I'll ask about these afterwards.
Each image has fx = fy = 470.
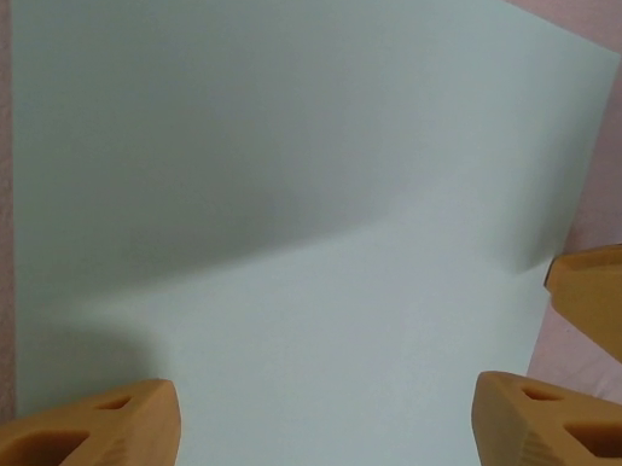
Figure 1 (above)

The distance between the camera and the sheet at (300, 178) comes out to 11 cm.
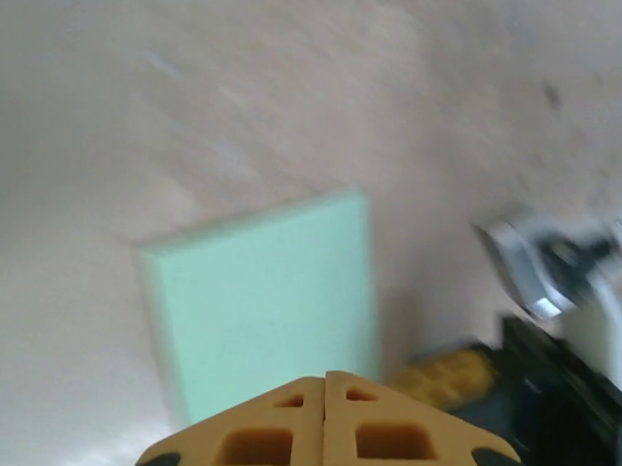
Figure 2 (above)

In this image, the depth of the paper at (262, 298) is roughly 17 cm.
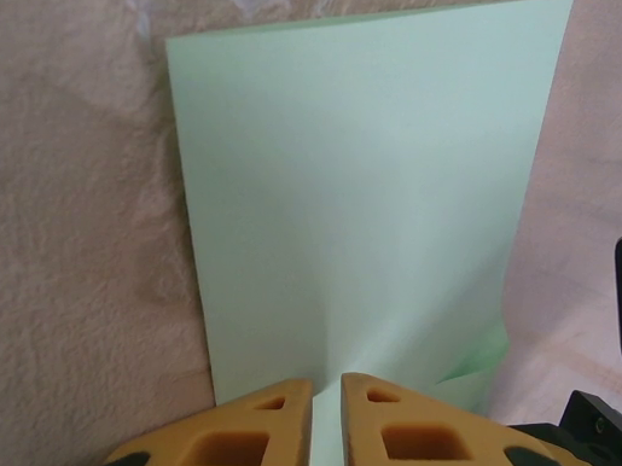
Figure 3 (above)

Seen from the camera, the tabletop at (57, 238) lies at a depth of 5 cm.
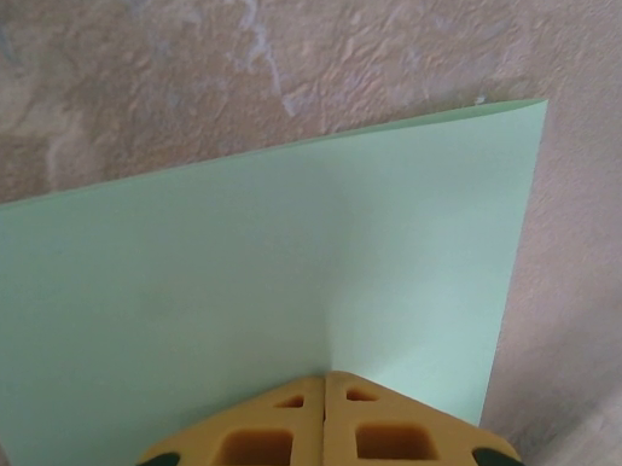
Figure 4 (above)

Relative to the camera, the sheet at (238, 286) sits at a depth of 7 cm.
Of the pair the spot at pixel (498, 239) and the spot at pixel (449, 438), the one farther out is the spot at pixel (498, 239).
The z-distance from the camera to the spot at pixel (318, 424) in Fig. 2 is 7 cm.
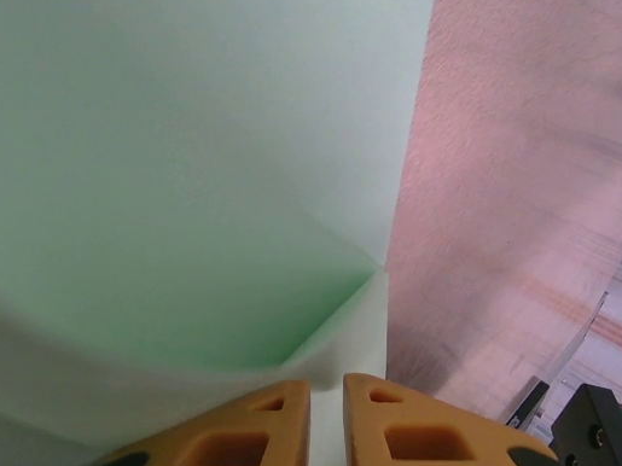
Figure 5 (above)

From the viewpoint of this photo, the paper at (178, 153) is 5 cm away.
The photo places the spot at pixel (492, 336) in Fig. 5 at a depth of 21 cm.
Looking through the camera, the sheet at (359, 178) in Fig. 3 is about 8 cm away.
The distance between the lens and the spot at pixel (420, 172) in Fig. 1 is 13 cm.
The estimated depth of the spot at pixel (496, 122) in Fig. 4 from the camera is 9 cm.
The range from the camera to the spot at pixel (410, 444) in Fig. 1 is 17 cm.
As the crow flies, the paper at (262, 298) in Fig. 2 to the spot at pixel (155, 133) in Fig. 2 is 7 cm.
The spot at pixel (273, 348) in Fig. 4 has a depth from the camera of 8 cm.
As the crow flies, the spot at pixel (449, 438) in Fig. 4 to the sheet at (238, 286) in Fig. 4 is 4 cm.
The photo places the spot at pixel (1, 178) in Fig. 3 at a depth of 5 cm.
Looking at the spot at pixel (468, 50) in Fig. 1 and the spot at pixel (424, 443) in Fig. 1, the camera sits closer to the spot at pixel (468, 50) in Fig. 1.
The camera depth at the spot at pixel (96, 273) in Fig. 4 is 6 cm.
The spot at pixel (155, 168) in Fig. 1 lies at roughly 9 cm from the camera.
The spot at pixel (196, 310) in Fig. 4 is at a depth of 7 cm.
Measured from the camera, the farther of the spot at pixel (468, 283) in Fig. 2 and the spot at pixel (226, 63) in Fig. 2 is the spot at pixel (468, 283) in Fig. 2.
